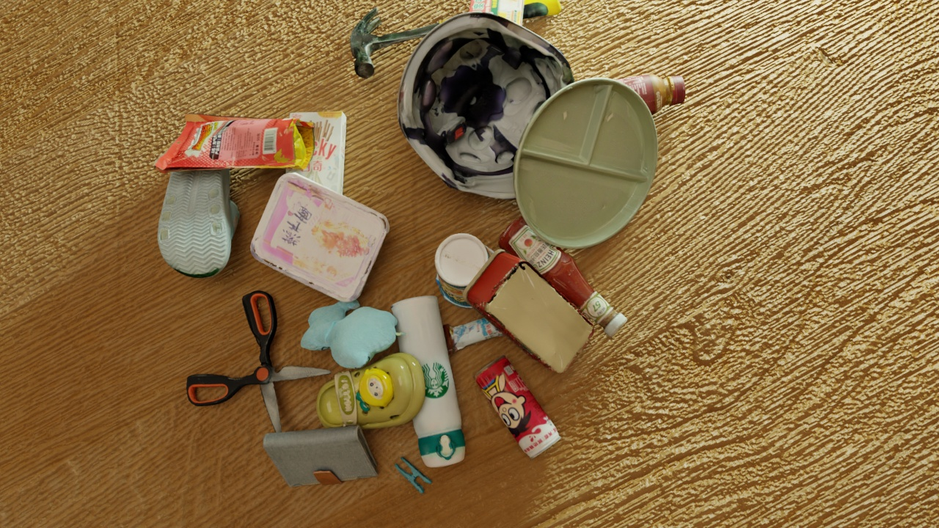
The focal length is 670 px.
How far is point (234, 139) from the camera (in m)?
0.945
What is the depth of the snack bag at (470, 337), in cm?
94.1
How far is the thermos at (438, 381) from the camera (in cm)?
91.0
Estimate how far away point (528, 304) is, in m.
0.826
